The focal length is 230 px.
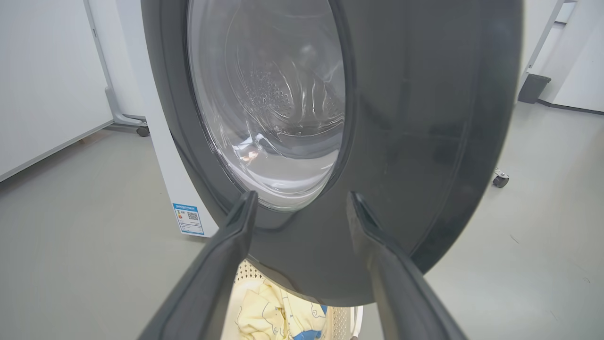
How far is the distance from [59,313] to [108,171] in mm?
575

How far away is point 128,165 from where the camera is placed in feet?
3.079

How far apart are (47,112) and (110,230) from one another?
0.578 meters

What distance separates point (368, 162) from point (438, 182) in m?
0.043

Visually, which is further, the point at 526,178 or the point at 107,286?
the point at 526,178

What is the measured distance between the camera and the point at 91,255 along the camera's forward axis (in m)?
0.585

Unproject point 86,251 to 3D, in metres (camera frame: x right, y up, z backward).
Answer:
(-0.567, -0.232, -0.593)

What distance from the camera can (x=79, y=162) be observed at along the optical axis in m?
0.934

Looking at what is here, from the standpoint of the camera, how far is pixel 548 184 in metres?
1.042

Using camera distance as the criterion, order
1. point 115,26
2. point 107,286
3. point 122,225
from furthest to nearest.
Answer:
point 115,26, point 122,225, point 107,286

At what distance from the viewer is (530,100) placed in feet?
7.632

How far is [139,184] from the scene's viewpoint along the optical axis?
0.839m

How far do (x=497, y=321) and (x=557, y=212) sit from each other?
2.256 feet

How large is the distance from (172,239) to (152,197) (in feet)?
0.733

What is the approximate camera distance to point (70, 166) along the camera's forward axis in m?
0.899

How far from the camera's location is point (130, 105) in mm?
1150

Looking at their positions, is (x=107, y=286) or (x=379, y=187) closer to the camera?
(x=379, y=187)

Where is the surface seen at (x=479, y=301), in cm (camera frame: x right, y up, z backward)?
(43.6, -33.6, -54.8)

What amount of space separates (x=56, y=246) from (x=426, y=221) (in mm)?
887

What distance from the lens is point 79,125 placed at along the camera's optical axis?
96.3 centimetres

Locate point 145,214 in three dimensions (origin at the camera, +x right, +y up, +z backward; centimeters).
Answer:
(-48.5, -15.8, -72.0)

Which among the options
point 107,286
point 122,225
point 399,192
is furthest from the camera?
point 122,225

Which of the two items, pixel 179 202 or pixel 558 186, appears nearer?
pixel 179 202
